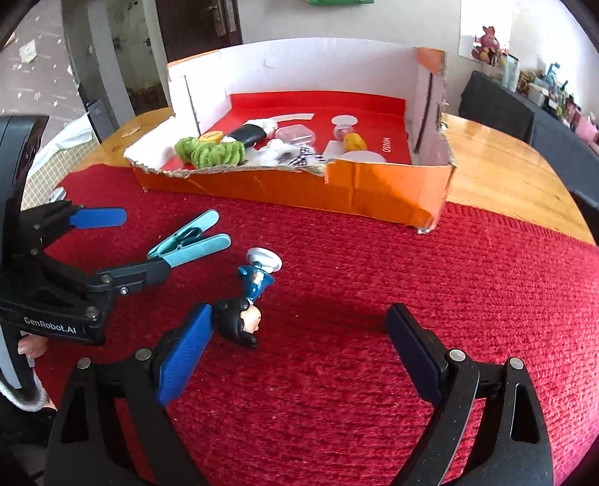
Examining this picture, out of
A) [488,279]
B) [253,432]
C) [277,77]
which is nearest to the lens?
[253,432]

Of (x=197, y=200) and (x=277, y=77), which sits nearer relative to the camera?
(x=197, y=200)

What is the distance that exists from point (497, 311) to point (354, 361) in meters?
0.099

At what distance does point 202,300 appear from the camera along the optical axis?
0.435 feet

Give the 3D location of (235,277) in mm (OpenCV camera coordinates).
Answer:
(-40, 21, 141)

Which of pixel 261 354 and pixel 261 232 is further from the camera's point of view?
pixel 261 232

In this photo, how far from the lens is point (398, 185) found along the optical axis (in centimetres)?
13.0

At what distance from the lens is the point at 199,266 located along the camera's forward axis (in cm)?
14.8

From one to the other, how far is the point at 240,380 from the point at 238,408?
0.051ft

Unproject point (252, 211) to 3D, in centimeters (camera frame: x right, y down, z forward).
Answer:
(-3.5, -2.4, 17.5)

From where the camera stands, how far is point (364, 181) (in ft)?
0.435

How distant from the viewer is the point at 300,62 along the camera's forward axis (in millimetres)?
247

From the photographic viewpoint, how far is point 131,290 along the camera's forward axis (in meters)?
0.109

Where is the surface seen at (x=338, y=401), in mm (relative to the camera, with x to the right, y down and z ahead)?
(19, 76, 94)

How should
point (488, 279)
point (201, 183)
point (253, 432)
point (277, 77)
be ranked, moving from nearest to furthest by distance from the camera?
point (253, 432) < point (488, 279) < point (201, 183) < point (277, 77)

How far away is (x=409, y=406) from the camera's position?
8.6cm

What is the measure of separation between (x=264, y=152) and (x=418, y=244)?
0.146m

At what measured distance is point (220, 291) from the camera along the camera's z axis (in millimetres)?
136

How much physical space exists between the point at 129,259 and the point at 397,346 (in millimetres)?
197

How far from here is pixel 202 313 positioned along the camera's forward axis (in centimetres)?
9.8

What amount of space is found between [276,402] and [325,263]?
8.5 cm

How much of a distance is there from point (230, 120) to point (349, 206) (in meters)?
0.247

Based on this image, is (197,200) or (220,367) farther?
(197,200)
